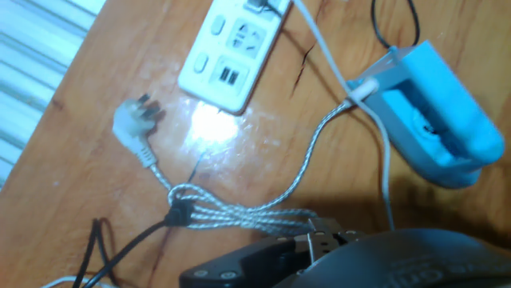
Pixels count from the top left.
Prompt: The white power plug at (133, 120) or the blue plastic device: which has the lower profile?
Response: The one that's less tall is the white power plug.

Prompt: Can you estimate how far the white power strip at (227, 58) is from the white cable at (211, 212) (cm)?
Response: The straight-line distance between the white cable at (211, 212) and the white power strip at (227, 58) is 15.8 cm.

